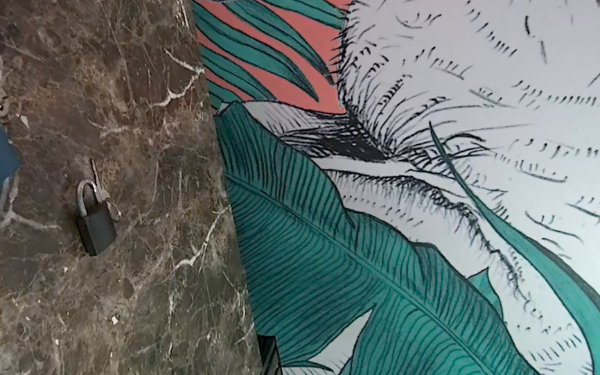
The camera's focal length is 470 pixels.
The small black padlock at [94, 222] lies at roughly 315 mm from the camera.
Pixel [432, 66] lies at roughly 651 mm from the camera.
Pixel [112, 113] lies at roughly 376 mm from the camera.
